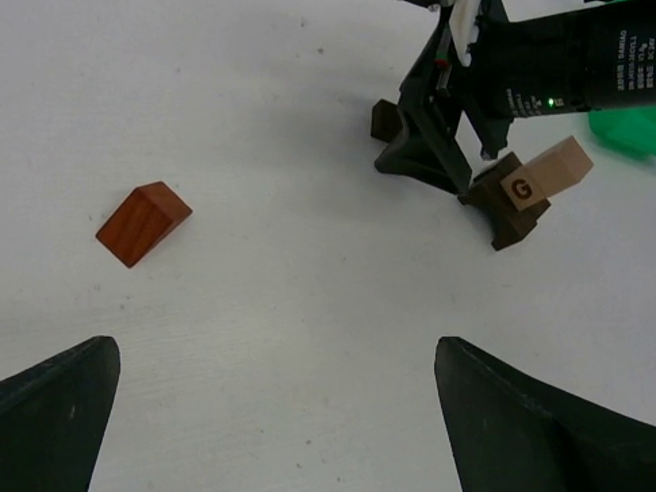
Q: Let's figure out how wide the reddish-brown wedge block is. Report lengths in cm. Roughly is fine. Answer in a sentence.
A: I'd put it at 3 cm.
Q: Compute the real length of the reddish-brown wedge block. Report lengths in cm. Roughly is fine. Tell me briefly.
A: Around 5 cm long.
